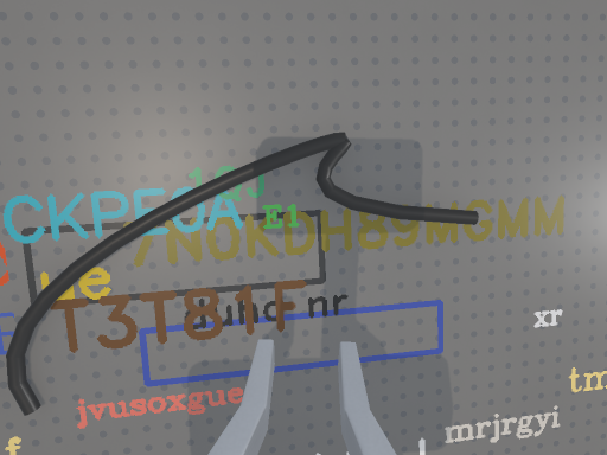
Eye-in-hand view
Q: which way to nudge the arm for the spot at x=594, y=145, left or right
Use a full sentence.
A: Relative to my fingers, the spot at x=594, y=145 is on my right.
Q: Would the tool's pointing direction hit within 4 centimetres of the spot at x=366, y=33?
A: no
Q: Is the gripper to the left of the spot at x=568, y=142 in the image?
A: yes
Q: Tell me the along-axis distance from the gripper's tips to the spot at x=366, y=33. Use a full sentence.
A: Ignoring sideways offset, the spot at x=366, y=33 is ahead of the fingertips along the tool axis by 10.9 centimetres.
